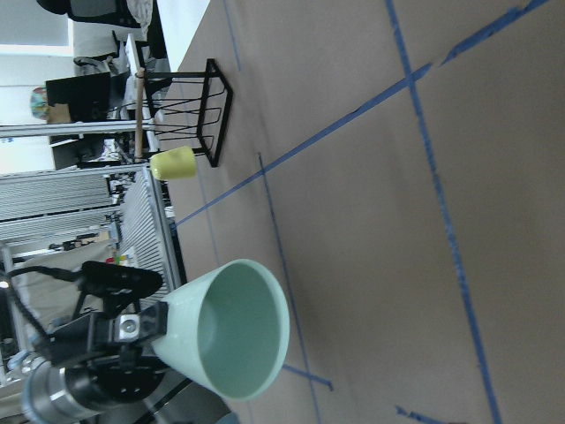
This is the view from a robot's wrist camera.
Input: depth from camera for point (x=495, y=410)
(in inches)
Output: About 16.4 in.
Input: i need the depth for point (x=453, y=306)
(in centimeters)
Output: About 44.3 cm from the camera.
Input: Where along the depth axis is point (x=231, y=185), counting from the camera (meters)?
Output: Looks like 0.964 m.
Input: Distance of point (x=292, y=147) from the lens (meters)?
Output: Roughly 0.690 m from the viewpoint.
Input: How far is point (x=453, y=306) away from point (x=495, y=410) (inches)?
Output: Straight line: 4.3 in.
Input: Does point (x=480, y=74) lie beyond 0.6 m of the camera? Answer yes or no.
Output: no
